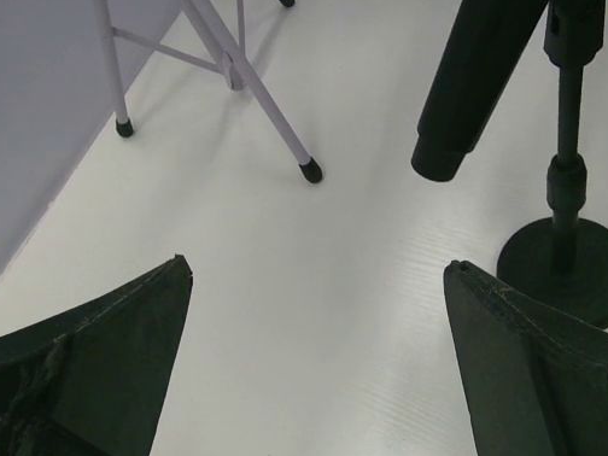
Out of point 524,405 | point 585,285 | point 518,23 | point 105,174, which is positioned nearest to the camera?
point 524,405

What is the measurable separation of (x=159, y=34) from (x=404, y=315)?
0.535m

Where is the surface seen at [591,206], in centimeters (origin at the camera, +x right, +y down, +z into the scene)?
(26.9, -2.0, 42.0)

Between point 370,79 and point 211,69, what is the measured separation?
19.3 centimetres

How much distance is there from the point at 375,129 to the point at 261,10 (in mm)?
274

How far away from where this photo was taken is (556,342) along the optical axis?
3.15 inches

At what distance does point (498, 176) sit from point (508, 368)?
0.402 m

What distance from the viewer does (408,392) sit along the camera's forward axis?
15.89 inches

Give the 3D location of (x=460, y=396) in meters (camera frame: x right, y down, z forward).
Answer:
(0.131, 0.141, 0.390)

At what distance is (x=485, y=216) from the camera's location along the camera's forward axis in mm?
446

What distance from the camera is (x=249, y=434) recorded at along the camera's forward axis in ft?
1.406

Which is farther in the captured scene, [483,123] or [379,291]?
[379,291]

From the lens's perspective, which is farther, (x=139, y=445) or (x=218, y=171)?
(x=218, y=171)

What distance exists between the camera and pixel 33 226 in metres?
0.605

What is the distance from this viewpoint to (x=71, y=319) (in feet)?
0.328

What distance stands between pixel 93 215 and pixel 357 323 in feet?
1.154

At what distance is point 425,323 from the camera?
42.2 cm

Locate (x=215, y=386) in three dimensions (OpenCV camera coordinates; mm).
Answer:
(-83, 149, 455)

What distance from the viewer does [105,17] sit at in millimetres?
472

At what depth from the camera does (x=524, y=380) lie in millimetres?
87

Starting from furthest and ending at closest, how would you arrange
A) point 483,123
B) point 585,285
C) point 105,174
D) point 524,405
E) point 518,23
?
point 105,174 → point 585,285 → point 483,123 → point 518,23 → point 524,405

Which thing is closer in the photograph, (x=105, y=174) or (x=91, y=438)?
(x=91, y=438)

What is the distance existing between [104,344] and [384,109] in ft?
1.565
